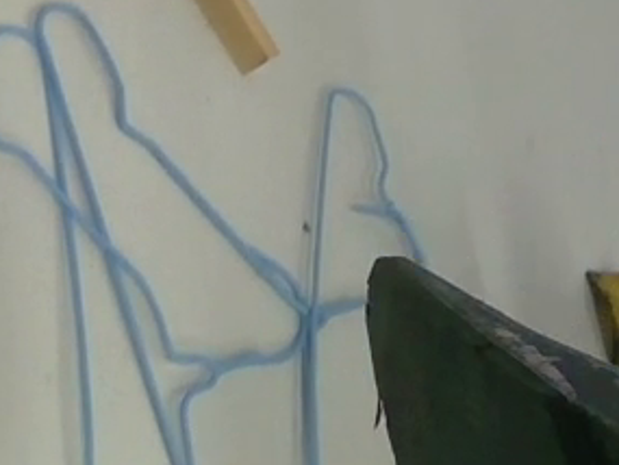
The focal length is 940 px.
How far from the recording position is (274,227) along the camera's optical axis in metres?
0.534

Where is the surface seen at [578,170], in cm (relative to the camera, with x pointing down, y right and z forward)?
(-4.9, 19.9, 76.8)

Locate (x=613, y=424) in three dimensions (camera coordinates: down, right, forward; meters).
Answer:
(0.016, 0.025, 0.089)

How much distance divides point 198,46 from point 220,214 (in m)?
0.100

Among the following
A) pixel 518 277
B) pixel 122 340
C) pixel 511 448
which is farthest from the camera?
pixel 518 277

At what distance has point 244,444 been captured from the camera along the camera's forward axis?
48.1cm

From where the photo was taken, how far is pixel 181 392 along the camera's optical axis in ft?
1.517

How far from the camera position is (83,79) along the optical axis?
18.49 inches

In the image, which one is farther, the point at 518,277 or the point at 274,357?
the point at 518,277

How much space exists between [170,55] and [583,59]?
1.422ft

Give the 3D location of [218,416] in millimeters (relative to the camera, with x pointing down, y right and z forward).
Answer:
(91, -47, 474)

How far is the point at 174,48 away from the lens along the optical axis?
1.701 feet

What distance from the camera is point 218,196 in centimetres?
51.2

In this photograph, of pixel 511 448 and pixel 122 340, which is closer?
pixel 511 448

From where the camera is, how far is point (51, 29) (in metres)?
0.463

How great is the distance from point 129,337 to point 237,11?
0.660 ft

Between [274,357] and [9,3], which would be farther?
[274,357]

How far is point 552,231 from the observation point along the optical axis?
2.366 ft

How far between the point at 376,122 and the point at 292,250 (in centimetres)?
12.6

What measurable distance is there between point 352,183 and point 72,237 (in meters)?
0.206

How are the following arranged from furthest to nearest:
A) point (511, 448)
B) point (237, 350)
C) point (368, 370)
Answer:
point (368, 370), point (237, 350), point (511, 448)

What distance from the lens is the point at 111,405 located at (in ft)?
1.421

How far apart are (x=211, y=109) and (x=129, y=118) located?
2.31 inches
